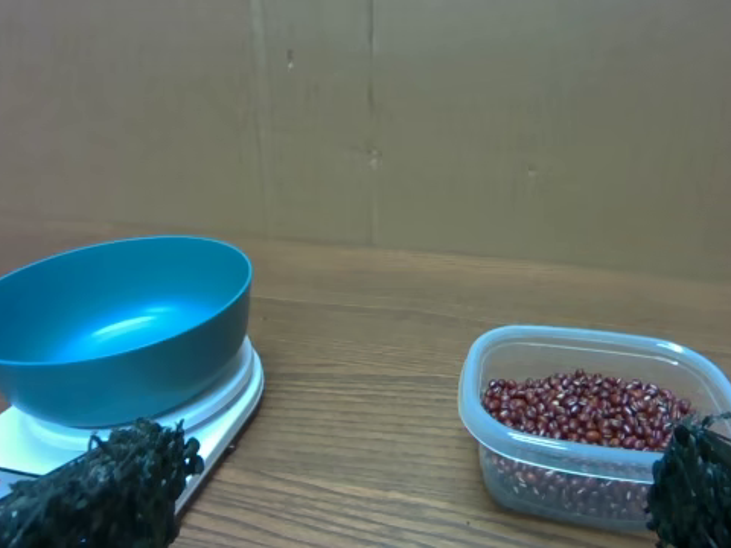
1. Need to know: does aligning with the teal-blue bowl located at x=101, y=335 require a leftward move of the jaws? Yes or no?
yes
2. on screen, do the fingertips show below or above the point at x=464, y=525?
above
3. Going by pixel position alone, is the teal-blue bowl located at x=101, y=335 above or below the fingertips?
above
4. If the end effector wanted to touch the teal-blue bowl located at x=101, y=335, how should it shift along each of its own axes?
9.7 inches left, 4.9 inches down, 9.5 inches forward
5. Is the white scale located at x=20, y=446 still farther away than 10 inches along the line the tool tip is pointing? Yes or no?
no
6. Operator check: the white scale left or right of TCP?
left
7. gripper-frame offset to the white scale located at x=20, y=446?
9.8 inches left, 5.9 inches down, 6.0 inches forward
